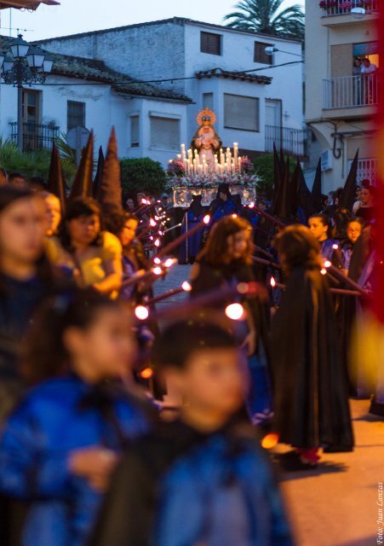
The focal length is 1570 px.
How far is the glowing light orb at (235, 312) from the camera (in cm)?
671.2
